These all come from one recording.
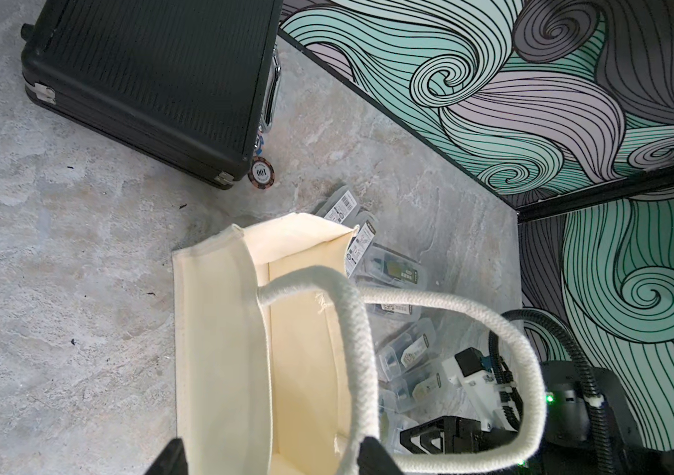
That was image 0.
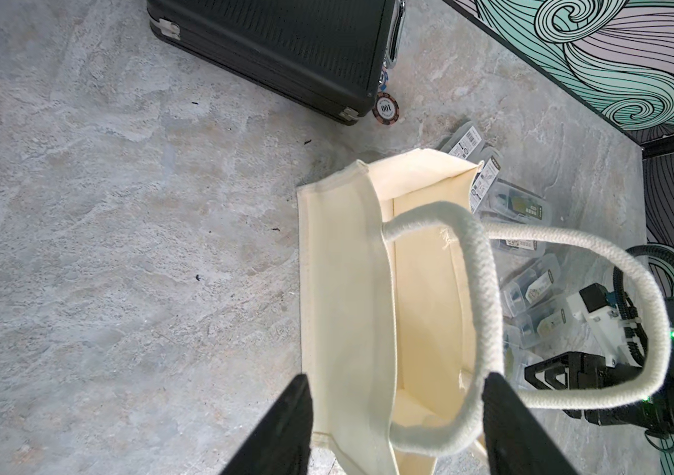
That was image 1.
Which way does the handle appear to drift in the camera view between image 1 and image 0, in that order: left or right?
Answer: left
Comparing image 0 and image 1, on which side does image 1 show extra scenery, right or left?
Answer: left
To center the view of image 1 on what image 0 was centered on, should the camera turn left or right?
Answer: right
